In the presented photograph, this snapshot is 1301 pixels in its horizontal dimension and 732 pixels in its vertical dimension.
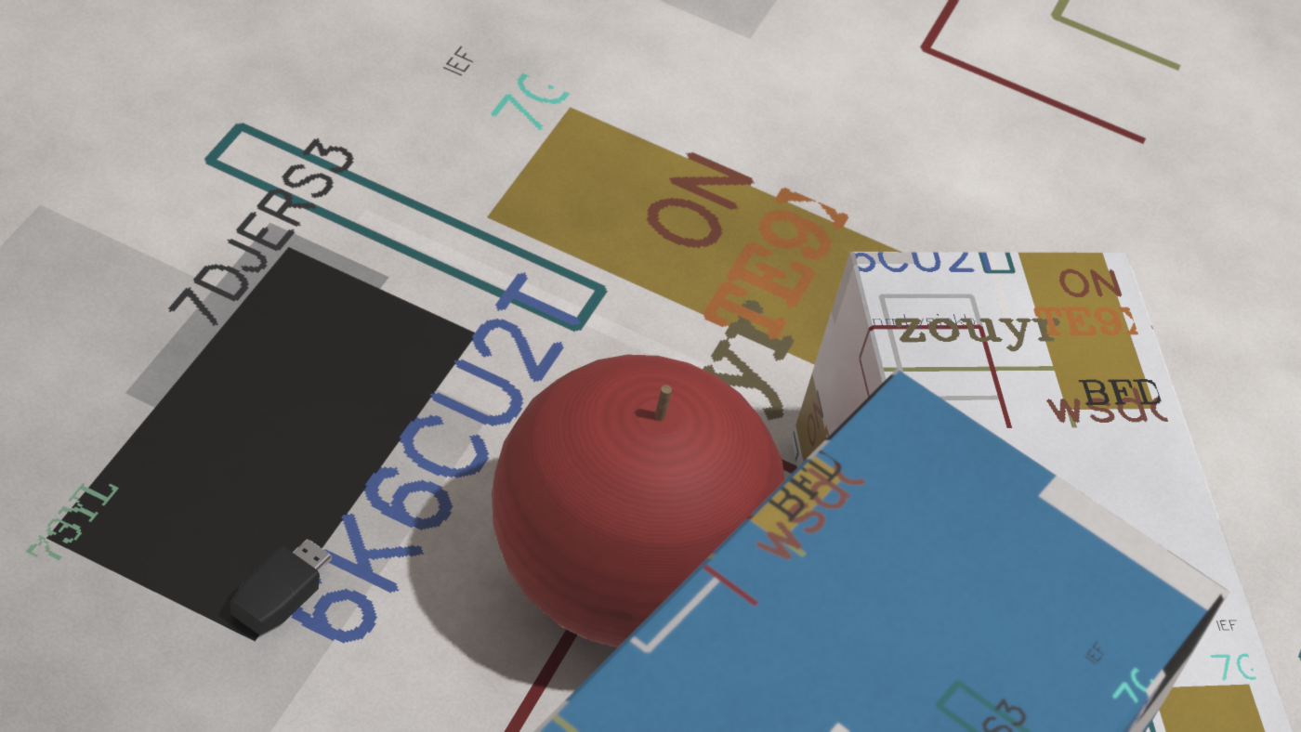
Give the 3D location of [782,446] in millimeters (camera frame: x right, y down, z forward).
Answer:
(35, 21, 613)

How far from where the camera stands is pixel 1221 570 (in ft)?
1.673

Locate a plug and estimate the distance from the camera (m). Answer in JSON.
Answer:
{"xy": [279, 586], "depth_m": 0.552}

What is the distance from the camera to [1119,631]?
329 millimetres

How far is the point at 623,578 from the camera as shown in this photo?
521 millimetres

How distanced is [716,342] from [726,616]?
0.315m

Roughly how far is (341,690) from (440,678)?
24 mm

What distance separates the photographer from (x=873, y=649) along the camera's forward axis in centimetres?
32.1

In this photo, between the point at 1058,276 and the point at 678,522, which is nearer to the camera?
the point at 678,522

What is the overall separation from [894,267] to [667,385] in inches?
2.77

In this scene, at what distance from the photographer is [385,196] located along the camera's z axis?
2.131 ft

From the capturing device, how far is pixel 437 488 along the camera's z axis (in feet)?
1.926

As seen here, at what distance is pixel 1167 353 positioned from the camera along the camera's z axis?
65.5 cm

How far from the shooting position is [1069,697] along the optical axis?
0.321m

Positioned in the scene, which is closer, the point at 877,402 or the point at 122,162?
the point at 877,402

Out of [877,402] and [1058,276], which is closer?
[877,402]

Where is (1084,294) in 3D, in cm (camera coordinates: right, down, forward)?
(10.6, -1.7, 55.8)

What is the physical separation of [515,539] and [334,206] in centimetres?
15.1
